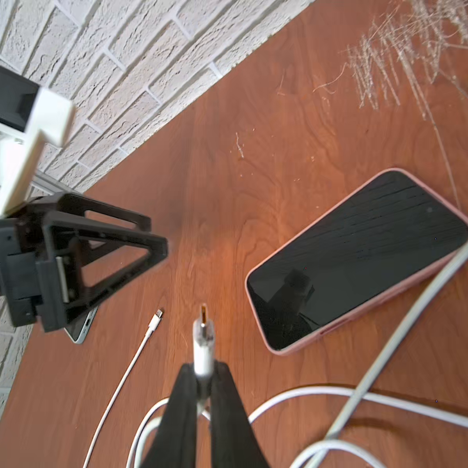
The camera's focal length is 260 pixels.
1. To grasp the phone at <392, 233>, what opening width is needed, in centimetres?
7.8
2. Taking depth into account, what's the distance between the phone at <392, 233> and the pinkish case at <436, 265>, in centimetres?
3.2
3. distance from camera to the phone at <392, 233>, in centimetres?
18.7
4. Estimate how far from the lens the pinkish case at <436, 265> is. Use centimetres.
16.3
